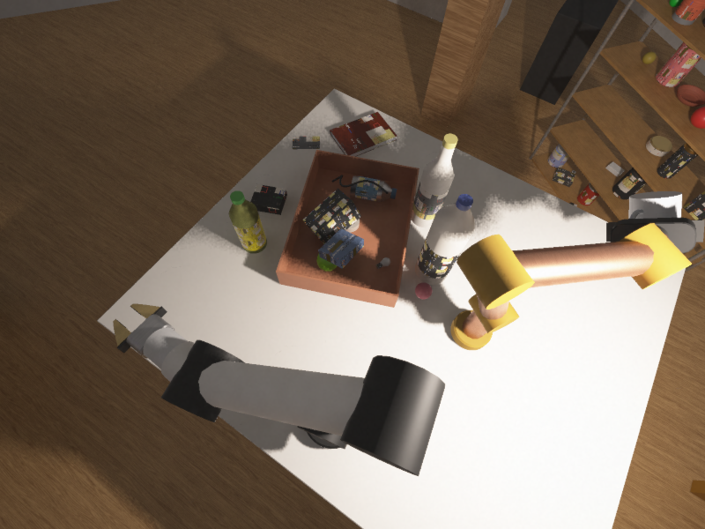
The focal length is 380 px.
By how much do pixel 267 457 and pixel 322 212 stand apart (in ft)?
3.106

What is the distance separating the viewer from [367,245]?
1.053 meters

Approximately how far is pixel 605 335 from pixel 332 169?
0.858 metres

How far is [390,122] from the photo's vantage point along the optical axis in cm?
127.1

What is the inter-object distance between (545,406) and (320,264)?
2.042ft

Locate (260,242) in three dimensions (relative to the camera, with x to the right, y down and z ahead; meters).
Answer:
(-0.240, -0.058, 1.001)

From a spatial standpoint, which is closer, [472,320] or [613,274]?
[613,274]

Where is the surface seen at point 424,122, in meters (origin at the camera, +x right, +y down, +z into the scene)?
(0.406, -0.804, 2.173)

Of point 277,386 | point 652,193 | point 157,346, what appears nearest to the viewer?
point 277,386

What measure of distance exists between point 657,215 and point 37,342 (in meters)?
2.069

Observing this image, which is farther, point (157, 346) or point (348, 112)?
point (348, 112)

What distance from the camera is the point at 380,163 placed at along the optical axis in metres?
1.098

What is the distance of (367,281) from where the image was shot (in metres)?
1.004

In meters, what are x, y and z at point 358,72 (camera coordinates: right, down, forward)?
(0.035, -1.167, 2.343)

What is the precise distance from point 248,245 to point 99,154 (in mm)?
1532

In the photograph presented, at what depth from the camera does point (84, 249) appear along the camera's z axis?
5.714 ft

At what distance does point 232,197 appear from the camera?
33.83 inches

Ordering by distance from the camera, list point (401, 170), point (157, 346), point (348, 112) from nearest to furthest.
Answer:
point (157, 346)
point (401, 170)
point (348, 112)

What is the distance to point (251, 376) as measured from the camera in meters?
0.570

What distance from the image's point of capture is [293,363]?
2.971 feet

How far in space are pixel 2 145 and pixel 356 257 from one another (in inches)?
84.76

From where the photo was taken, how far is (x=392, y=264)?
40.54 inches

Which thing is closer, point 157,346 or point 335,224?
point 157,346
